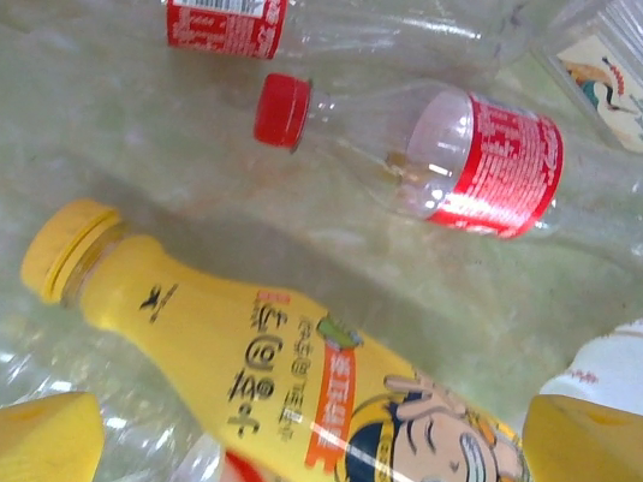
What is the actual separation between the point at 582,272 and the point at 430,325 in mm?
103

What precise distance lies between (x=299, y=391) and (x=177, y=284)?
0.199 feet

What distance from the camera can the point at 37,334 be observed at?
0.200m

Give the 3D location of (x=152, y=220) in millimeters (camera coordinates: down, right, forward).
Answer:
(-9, -78, 215)

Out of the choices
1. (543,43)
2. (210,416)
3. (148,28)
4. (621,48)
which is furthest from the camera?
(543,43)

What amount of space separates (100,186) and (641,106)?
27.4 centimetres

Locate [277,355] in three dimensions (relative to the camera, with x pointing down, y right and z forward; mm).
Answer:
(40, -16, 165)

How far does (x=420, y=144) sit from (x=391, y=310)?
0.091 metres

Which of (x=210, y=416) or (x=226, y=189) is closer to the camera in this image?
(x=210, y=416)

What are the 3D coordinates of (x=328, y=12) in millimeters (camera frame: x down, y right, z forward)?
(-119, 4, 245)

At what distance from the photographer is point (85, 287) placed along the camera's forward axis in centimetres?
17.1

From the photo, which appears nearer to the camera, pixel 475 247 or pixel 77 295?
pixel 77 295

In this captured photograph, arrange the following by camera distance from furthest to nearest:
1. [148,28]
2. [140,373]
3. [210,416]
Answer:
[140,373] > [148,28] > [210,416]

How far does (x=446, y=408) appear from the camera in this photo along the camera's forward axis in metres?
0.181

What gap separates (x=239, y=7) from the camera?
0.179 meters

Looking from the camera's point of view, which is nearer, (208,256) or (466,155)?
(466,155)

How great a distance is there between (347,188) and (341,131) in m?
0.043

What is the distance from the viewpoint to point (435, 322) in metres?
0.254

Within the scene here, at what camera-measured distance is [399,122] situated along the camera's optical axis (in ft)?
0.657

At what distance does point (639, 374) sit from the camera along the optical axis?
22.7 cm

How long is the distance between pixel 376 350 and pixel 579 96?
0.645 ft

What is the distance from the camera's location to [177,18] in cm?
17.9

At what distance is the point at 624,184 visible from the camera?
9.35 inches
